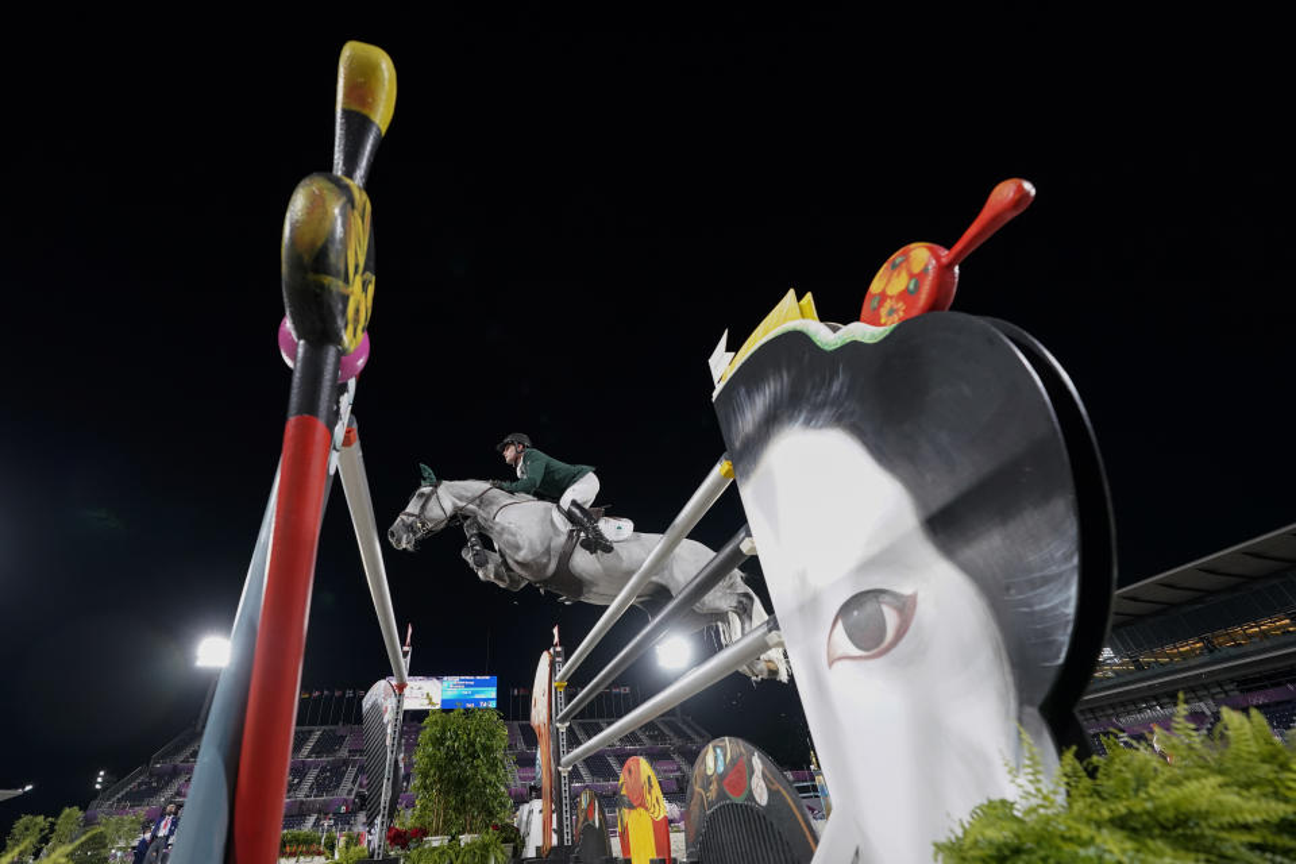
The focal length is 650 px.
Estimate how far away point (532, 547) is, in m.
4.82
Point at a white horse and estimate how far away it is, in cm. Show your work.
Location: (577, 564)
Edges: (409, 500), (785, 656)
Size in the image = √((785 - 409)² + (656 - 500)²) = 407 px
Physical size ≈ 308.6 cm
Depth = focal length × physical size / size in the image = 650 × 308.6 / 407 = 492.9 cm
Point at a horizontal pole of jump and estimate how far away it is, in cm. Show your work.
Location: (370, 544)
Edges: (348, 428), (400, 682)
Size in the image = √((400 - 348)² + (682 - 428)²) = 259 px
Physical size ≈ 111.9 cm
Depth = focal length × physical size / size in the image = 650 × 111.9 / 259 = 280.8 cm
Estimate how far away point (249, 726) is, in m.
1.41
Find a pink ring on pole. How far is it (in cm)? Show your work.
Location: (347, 359)
Edges: (280, 342), (365, 363)
Size in the image = √((365 - 280)² + (363 - 342)²) = 88 px
Physical size ≈ 24.9 cm
Depth = focal length × physical size / size in the image = 650 × 24.9 / 88 = 183.9 cm
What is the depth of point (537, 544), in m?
4.83
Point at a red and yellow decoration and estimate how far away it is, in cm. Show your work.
Location: (937, 263)
Edges: (866, 323), (1030, 185)
Size in the image = √((1030 - 866)² + (323 - 185)²) = 214 px
Physical size ≈ 59.2 cm
Depth = focal length × physical size / size in the image = 650 × 59.2 / 214 = 179.8 cm
